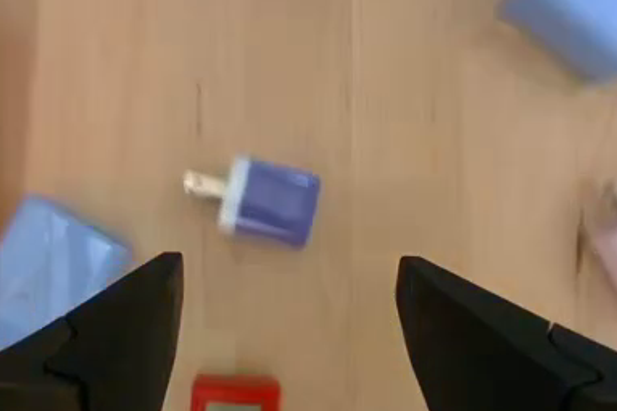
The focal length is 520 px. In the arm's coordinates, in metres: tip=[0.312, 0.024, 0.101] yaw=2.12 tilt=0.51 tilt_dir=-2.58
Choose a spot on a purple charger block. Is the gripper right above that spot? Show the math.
Purple charger block: at (268, 202)
Spot straight below the gripper: (266, 275)
Gap right in the image ≈ -0.001 m
Gap up in the image ≈ 0.027 m
Image right, in the arm's axes = (cos(yaw), sin(yaw)) = (cos(2.12), sin(2.12)) = (-0.522, 0.853)
Image up, in the arm's axes = (-sin(yaw), cos(yaw)) = (-0.853, -0.522)
Move = gap right × image right + gap up × image up = -0.001 × (-0.522, 0.853) + 0.027 × (-0.853, -0.522) = (-0.023, -0.015) m
Goal = tip + move = (0.312, 0.024) + (-0.023, -0.015) = (0.289, 0.009) m
Distance to move = √((-0.023)² + (-0.015)²) = 0.027 m
Lined up (within 0.02 m)? 0.027 ≥ 0.02, so no
